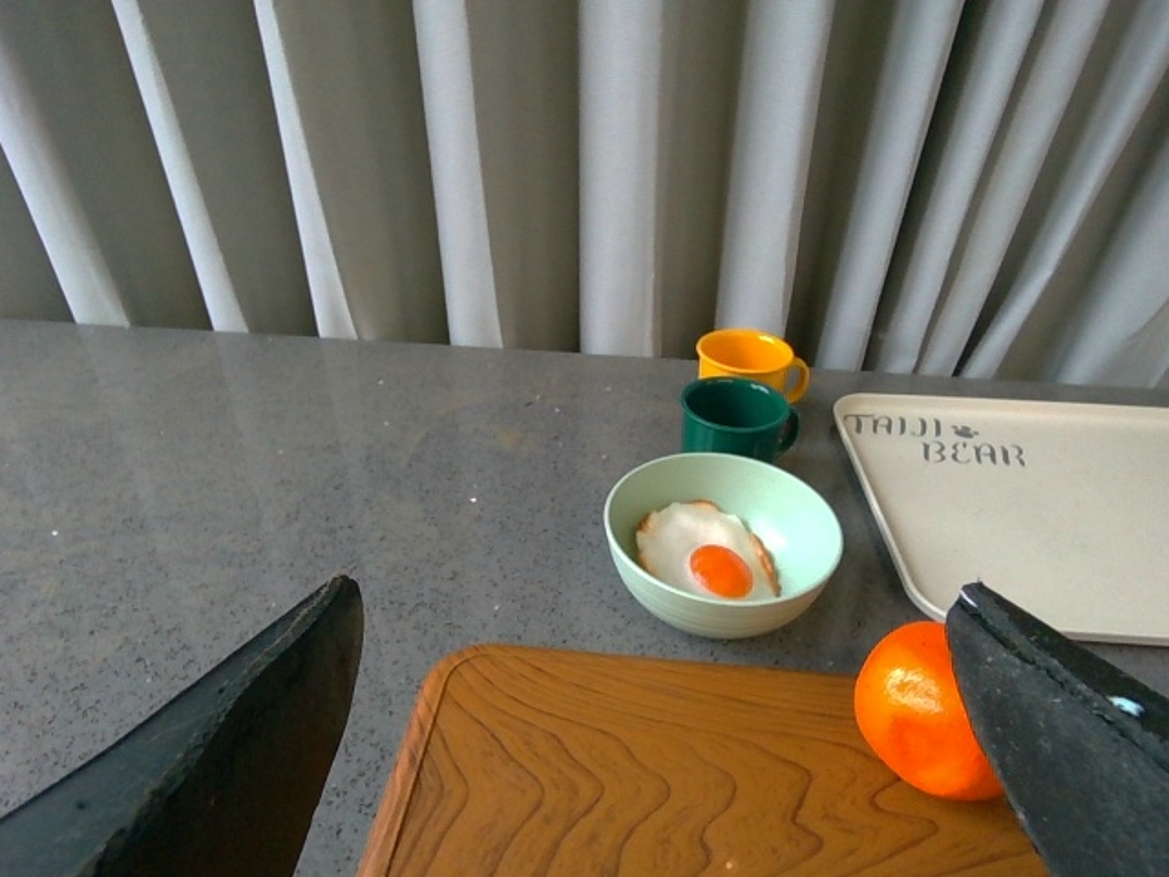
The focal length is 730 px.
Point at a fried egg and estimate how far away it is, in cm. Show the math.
Pixel: (696, 547)
Opposite edges: (643, 519), (778, 587)
Apparent size = sqrt((778 - 643)^2 + (587 - 519)^2) = 151 px
Real size: about 8.6 cm
Distance = focal length * real size / apparent size = 730 * 8.6 / 151 = 41.6 cm
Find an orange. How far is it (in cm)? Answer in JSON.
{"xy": [906, 702], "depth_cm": 28.9}
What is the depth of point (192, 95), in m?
0.60
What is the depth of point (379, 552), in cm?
45.3
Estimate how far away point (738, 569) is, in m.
0.41
